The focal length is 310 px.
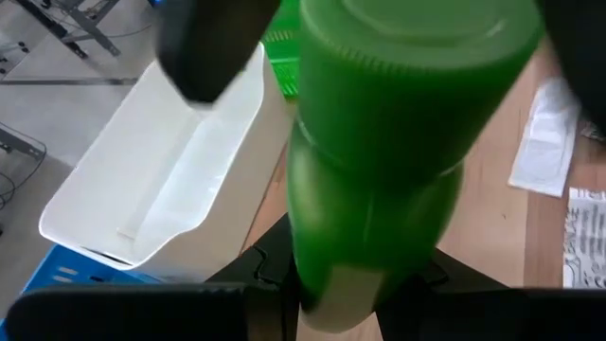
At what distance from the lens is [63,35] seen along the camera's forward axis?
9.881 ft

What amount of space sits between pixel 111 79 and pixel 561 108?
319.2 cm

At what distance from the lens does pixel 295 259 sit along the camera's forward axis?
6.9 centimetres

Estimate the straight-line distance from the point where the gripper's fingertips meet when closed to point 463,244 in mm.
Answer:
126

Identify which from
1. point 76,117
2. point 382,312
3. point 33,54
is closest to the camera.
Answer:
point 382,312

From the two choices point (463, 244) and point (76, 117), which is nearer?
point (463, 244)

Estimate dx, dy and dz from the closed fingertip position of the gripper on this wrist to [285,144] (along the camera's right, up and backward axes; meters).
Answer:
(-0.029, 0.047, -0.184)

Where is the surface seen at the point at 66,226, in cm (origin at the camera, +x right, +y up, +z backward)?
(-18.9, -4.3, -24.1)

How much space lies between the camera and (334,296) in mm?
66

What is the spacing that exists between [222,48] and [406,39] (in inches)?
0.98

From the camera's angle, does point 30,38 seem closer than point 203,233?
No

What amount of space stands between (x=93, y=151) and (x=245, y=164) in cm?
13.6

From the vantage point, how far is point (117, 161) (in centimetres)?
27.9

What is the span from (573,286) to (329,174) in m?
0.190

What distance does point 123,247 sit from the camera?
27.7 centimetres

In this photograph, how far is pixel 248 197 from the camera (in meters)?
0.248

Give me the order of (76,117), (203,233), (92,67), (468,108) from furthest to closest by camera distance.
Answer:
(92,67) → (76,117) → (203,233) → (468,108)

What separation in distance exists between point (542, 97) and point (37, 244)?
240.9cm

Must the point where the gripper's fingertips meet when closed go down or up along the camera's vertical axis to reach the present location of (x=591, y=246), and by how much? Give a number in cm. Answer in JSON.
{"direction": "down", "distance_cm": 2.1}

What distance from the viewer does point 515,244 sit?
183mm

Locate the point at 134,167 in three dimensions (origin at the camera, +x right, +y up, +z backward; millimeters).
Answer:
(-164, 6, -294)

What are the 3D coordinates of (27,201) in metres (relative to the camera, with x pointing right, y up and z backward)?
(-1.912, -0.193, -2.094)

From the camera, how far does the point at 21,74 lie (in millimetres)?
3598

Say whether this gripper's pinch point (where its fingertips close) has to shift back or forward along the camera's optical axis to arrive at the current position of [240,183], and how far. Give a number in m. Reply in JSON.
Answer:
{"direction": "forward", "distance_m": 0.126}

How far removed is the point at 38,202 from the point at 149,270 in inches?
99.19

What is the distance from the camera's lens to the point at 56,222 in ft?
0.776

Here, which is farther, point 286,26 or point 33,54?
point 33,54
